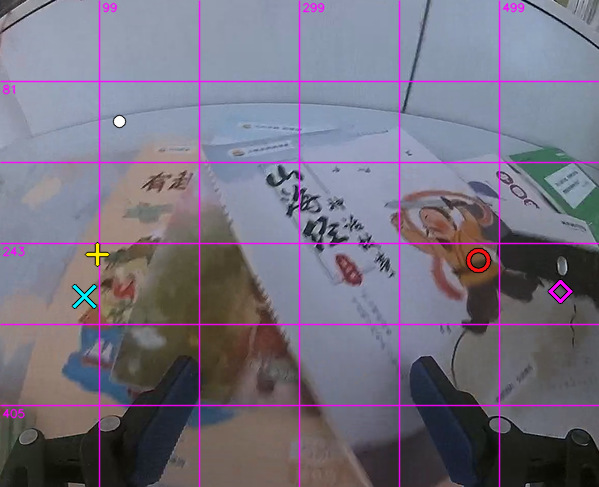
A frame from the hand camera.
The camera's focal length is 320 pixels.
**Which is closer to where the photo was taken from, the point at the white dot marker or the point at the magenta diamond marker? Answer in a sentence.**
The point at the magenta diamond marker sits closer.

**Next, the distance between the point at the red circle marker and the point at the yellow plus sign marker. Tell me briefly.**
Around 22.2 cm.

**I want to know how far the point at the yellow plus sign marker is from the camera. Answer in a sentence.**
It's roughly 15.9 cm from the lens.

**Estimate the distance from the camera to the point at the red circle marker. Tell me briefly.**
Roughly 15.8 cm.

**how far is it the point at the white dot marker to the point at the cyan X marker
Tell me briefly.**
Approximately 23.7 cm.

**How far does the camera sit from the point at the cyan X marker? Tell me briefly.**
Roughly 14.0 cm.

